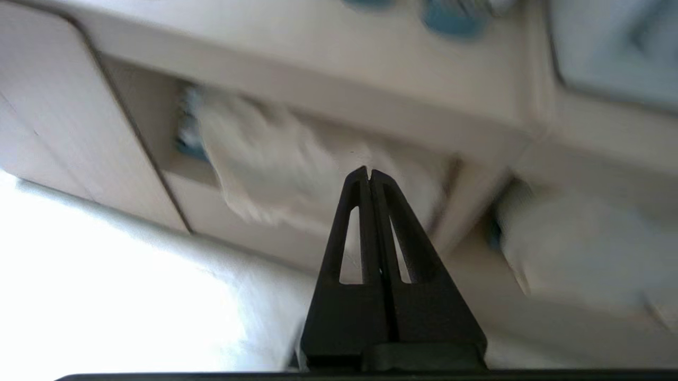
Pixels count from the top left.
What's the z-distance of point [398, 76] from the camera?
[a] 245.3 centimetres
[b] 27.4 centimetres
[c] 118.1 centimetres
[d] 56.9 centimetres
[d]
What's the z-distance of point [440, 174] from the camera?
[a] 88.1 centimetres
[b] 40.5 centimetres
[a]
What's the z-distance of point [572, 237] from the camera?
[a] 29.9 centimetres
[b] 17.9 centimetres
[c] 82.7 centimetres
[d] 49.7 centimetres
[c]
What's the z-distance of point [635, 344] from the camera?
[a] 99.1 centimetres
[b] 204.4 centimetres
[a]
